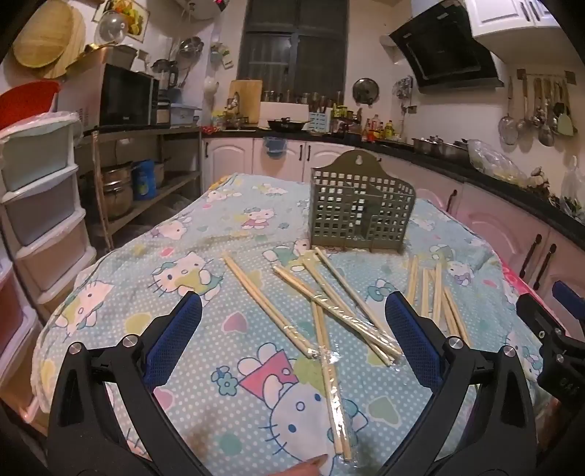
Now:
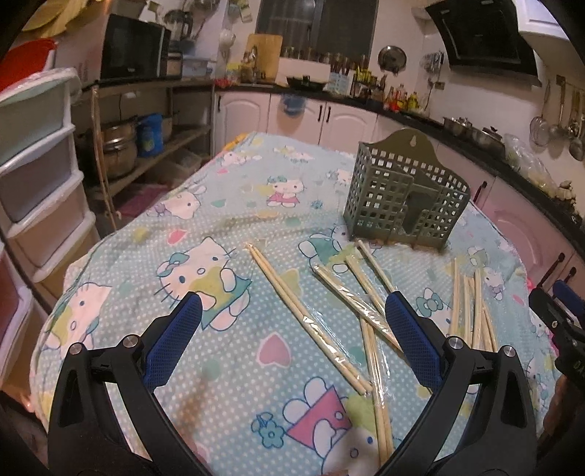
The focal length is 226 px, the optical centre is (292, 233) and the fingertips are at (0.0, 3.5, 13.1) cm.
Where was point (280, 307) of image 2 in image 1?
[244, 295]
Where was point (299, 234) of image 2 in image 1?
[265, 246]
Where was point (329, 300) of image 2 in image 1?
[284, 289]
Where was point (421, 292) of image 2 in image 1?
[373, 282]
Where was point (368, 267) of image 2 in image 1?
[323, 267]
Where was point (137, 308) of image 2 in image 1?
[134, 295]
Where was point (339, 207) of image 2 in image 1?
[304, 226]
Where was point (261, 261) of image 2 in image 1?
[232, 265]
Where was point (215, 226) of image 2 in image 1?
[198, 243]
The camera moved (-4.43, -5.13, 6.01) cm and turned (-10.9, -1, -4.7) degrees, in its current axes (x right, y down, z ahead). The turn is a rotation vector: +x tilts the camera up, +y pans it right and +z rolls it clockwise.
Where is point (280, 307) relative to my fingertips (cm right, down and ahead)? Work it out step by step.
In image 1: (244, 295)
Lens distortion: small
Without the rotation = (244, 295) rotated by (10.9, 1, 4.7) degrees = (247, 247)
Parallax in y = 247 - 307 = -60 px
Pixels from centre = 247 - 233 = 14 px
Depth = (focal length * move down - pixels from centre * move ahead) / parallax = (226 * (-5.13) - 14 * 6.01) / (-60) = (-1159.38 - 84.14) / (-60) = -1243.52 / (-60) = 20.7 cm
Right of the camera: about -1.1 cm
Down from the camera: about 7.0 cm
From the fingertips = (right, down, depth) - fingertips = (-1.1, 7.0, 20.7) - (0.0, 3.5, 13.1) = (-1.1, 3.5, 7.6) cm
Would the fingertips close on that exact spot? no
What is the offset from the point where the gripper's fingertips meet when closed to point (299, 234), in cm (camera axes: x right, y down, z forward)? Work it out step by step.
In image 1: (265, 246)
Lens distortion: small
Without the rotation = (265, 246) rotated by (10.9, 1, 4.7) degrees = (270, 201)
Parallax in y = 201 - 234 = -33 px
Pixels from centre = 201 - 233 = -32 px
Depth = (focal length * move down - pixels from centre * move ahead) / parallax = (226 * (-5.13) - (-32) * 6.01) / (-33) = (-1159.38 - (-192.32)) / (-33) = -967.06 / (-33) = 29.3 cm
Right of the camera = (x - centre x) * depth / focal length = (299 - 292) * 29.3 / 226 = 0.9 cm
Down from the camera = (y - centre y) * depth / focal length = (234 - 233) * 29.3 / 226 = 0.1 cm
From the fingertips = (right, down, depth) - fingertips = (0.9, 0.1, 29.3) - (0.0, 3.5, 13.1) = (0.9, -3.4, 16.2) cm
Would the fingertips close on that exact spot? no
